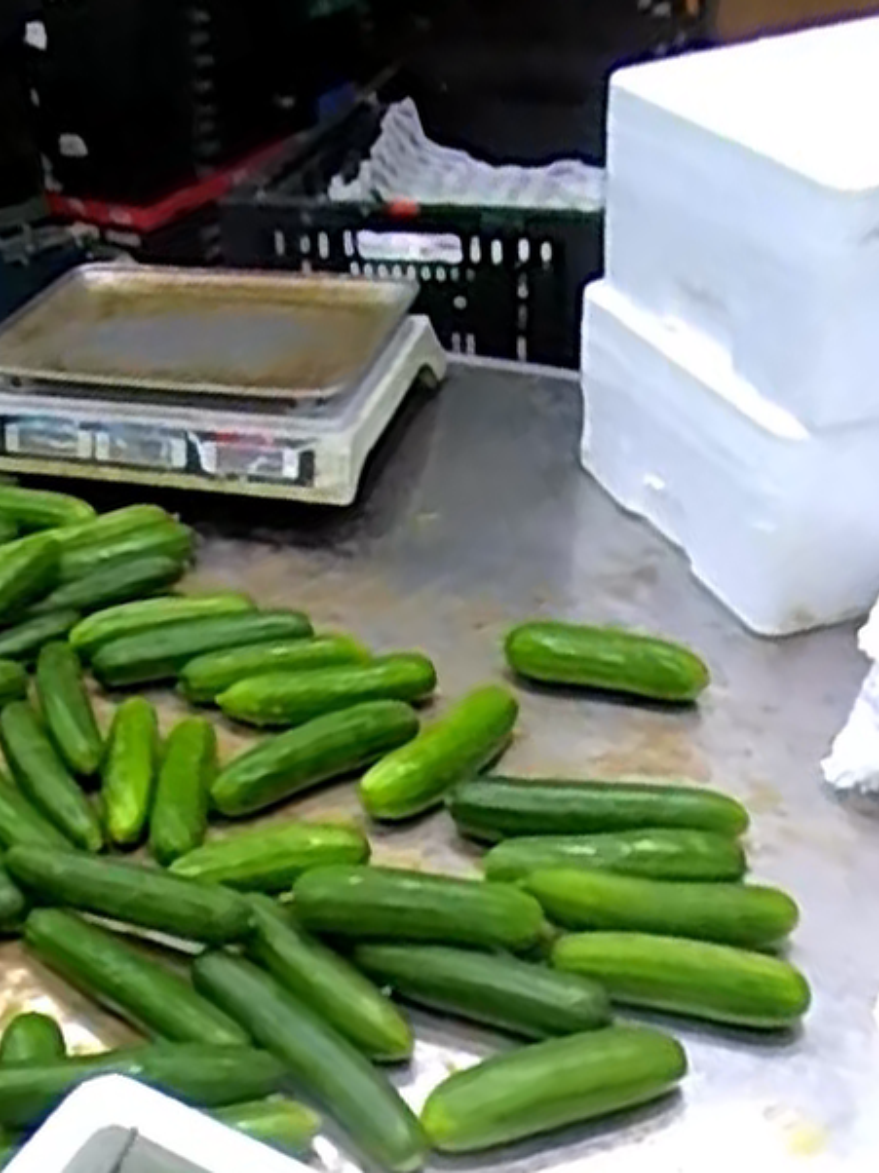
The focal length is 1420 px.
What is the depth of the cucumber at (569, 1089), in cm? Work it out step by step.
Endpoints: (420, 1122), (685, 1049)
Actual size ≈ 12.7 cm
Apparent size = √((685 - 420)² + (1122 - 1049)²) = 275 px
Distance from the camera = focal length × actual size / apparent size = 1420 × 12.7 / 275 = 65.6 cm
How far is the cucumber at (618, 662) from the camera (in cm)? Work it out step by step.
Endpoints: (502, 644), (709, 675)
Actual size ≈ 13.7 cm
Apparent size = √((709 - 502)² + (675 - 644)²) = 209 px
Distance from the camera = focal length × actual size / apparent size = 1420 × 13.7 / 209 = 93.1 cm
